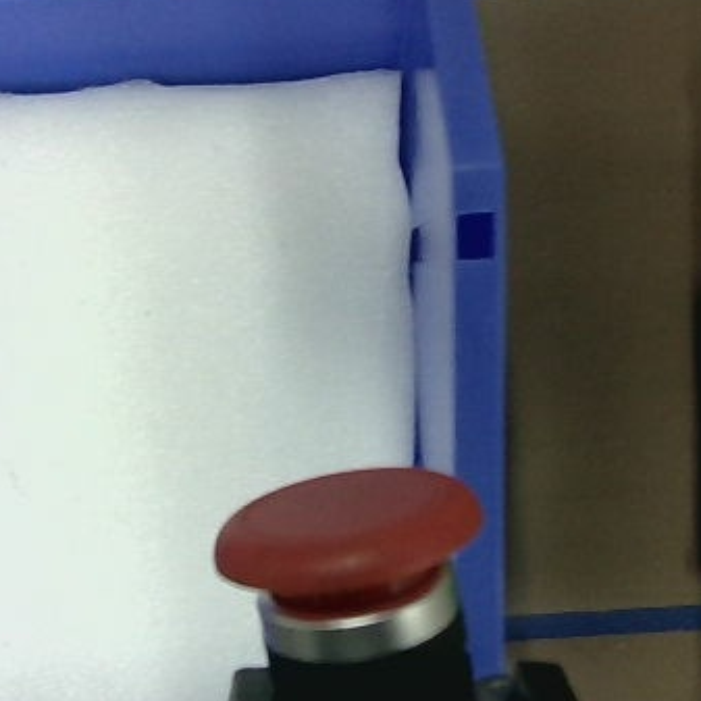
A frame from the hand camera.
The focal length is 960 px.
Along the camera's viewing axis, the red button is 13.8 cm out.
The true length of the red button, not its pixel size, is 4.0 cm.
